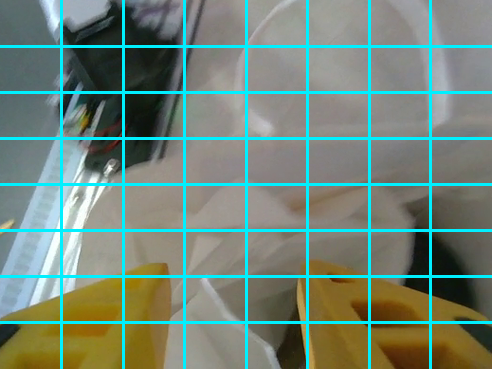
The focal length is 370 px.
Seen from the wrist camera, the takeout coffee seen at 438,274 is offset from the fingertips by 136mm to the right.
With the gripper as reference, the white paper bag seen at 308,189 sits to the right.
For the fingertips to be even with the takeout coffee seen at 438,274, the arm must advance 112mm.
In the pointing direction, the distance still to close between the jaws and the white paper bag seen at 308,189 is 81mm.
